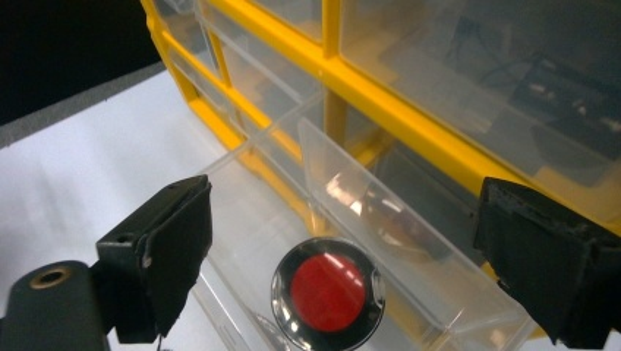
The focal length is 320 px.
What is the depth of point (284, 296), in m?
0.169
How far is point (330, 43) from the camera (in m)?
0.135
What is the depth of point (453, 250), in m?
0.111
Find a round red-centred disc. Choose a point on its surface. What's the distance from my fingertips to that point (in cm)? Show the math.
Where the fingertips would meet: pixel (335, 193), depth ≈ 11.2 cm
Round red-centred disc: pixel (328, 296), depth ≈ 16.6 cm
Ahead = object depth - fingertip depth = 16.6 - 11.2 = 5.4 cm
Right of the fingertips ≈ 0.1 cm
Down from the fingertips ≈ 5.7 cm
Distance = sqrt(ahead^2 + right^2 + down^2) = sqrt(5.4^2 + 0.1^2 + 5.7^2) = 7.9 cm
